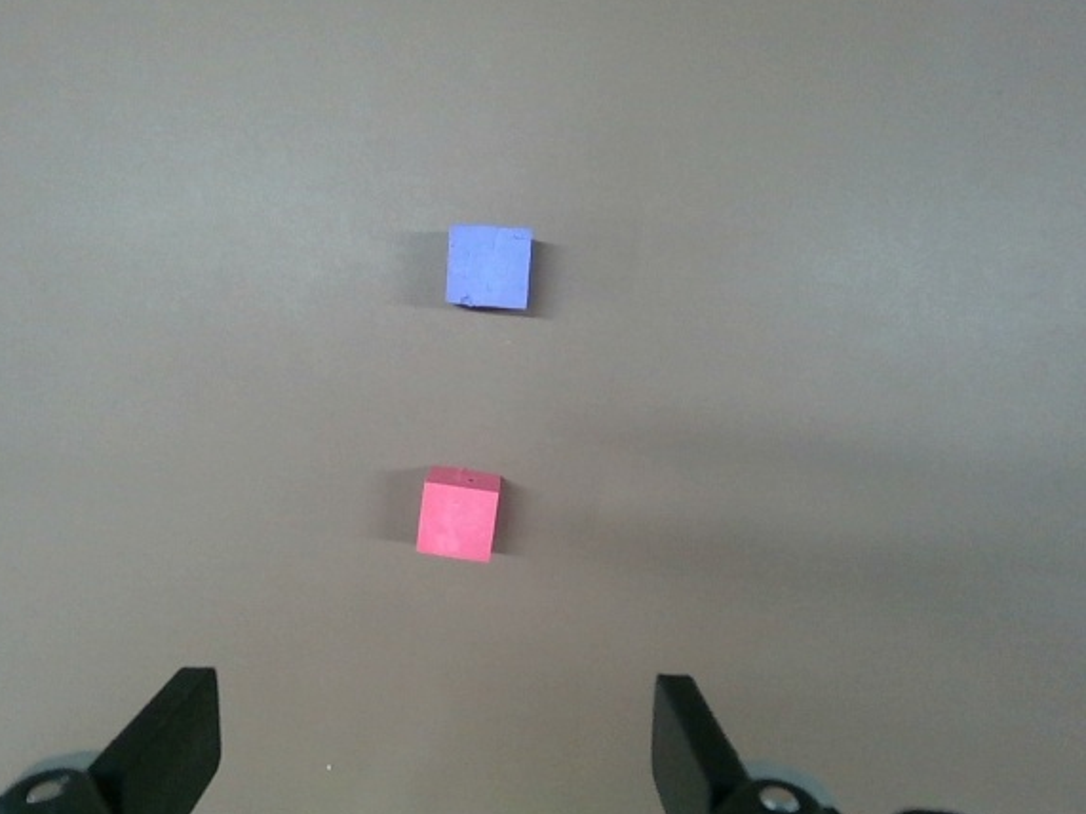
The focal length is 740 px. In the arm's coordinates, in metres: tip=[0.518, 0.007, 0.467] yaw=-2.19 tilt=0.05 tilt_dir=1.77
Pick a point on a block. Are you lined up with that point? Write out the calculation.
Block: pixel (459, 514)
Spot straight below the gripper: (492, 440)
Error right in the image ≈ -0.025 m
Error up in the image ≈ -0.052 m
Image right, in the arm's axes = (cos(yaw), sin(yaw)) = (cos(-2.19), sin(-2.19)) = (-0.580, -0.814)
Image up, in the arm's axes = (-sin(yaw), cos(yaw)) = (0.814, -0.580)
Move = error right × image right + error up × image up = -0.025 × (-0.580, -0.814) + (-0.052) × (0.814, -0.580) = (-0.028, 0.051) m
Goal = tip + move = (0.518, 0.007) + (-0.028, 0.051) = (0.490, 0.058) m
Length of the move = √((-0.028)² + 0.051²) = 0.058 m
Lined up (within 0.02 m)? 0.058 ≥ 0.02, so no
